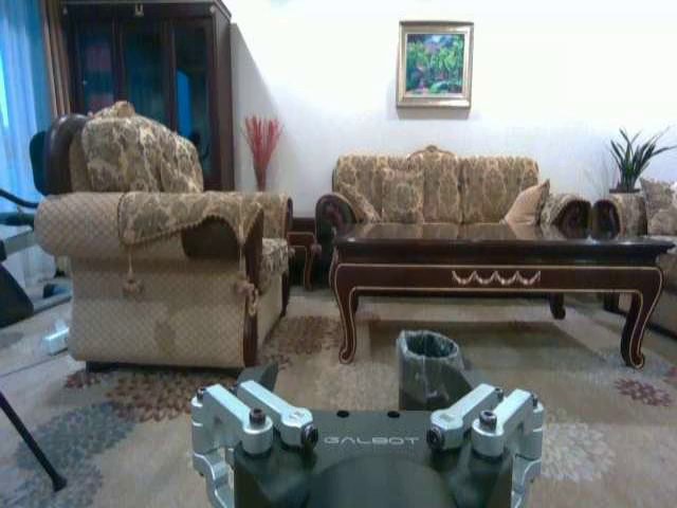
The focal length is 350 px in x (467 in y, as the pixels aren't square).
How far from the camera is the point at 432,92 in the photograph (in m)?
3.61

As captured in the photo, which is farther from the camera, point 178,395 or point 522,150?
point 522,150

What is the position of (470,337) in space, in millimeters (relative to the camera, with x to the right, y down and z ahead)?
(794, 381, 2135)

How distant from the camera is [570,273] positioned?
68.07 inches

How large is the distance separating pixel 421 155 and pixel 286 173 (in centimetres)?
145.1

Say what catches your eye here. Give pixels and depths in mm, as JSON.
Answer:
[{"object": "table", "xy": [497, 255], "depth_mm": 1736}]

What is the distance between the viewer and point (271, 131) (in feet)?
11.96

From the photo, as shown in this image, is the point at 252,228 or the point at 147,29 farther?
the point at 147,29

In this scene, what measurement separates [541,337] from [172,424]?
2071mm

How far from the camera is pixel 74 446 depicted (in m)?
1.22

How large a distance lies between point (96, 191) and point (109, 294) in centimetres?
37.3

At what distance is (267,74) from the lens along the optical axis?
3.67 m

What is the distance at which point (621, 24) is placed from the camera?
11.266 ft

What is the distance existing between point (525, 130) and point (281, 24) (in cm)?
270.0

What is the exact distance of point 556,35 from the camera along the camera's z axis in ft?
11.43

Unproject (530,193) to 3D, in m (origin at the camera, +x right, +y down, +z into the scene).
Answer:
(1.691, -0.421, 3.080)

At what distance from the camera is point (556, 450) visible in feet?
3.98

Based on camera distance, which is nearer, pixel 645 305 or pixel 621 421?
pixel 621 421
